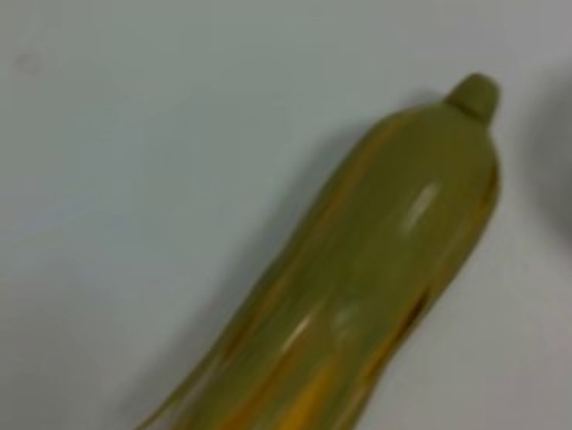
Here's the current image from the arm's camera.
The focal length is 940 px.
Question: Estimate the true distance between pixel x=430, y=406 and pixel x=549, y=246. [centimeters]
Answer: 6.4 centimeters

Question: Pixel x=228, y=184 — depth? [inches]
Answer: 12.8 inches

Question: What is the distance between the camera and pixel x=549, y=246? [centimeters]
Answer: 31.3 centimeters

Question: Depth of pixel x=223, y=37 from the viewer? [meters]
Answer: 0.338 meters

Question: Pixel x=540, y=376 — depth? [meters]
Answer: 0.302 meters

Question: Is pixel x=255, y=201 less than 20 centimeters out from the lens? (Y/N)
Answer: N

